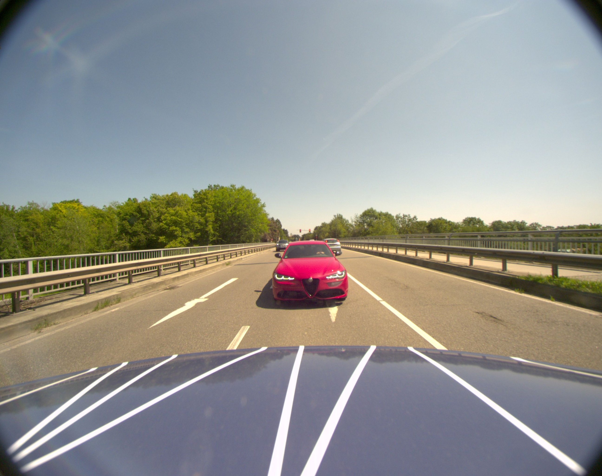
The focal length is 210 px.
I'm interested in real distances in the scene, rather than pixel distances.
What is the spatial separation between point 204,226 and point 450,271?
131ft

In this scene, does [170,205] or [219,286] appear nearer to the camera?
[219,286]

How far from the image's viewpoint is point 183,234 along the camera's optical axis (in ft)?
119

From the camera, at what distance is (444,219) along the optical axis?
2362 inches

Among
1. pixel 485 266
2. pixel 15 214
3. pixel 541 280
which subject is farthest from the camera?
pixel 15 214

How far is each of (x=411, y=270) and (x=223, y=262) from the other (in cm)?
1118

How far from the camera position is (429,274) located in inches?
336

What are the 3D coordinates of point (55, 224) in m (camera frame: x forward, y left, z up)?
(43.37, 50.66, 3.27)

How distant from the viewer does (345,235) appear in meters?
56.5

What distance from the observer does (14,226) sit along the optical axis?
122 feet

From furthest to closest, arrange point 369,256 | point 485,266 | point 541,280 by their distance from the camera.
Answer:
point 369,256
point 485,266
point 541,280

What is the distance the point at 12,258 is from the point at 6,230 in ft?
16.2

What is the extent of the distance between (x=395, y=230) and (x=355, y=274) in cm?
4419

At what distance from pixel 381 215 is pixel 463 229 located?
2676cm

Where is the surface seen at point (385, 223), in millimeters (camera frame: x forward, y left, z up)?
(49551, -19624, 4012)

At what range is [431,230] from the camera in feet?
204

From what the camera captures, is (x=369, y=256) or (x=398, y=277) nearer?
(x=398, y=277)

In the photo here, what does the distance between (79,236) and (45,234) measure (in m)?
16.7

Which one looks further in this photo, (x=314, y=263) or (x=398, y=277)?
(x=398, y=277)

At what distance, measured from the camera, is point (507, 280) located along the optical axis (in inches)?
245

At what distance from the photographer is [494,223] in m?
69.7

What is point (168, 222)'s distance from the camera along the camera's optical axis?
34938 mm

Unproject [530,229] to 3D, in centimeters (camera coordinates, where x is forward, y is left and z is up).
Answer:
(7181, -7749, 384)
